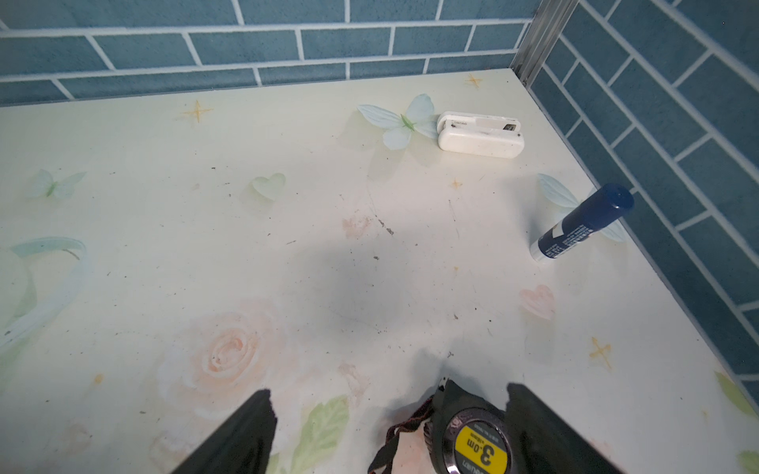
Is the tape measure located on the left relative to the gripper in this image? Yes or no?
No.
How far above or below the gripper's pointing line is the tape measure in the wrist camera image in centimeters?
I'd say 9.3 centimetres down.
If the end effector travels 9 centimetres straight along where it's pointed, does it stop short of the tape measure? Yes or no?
No.
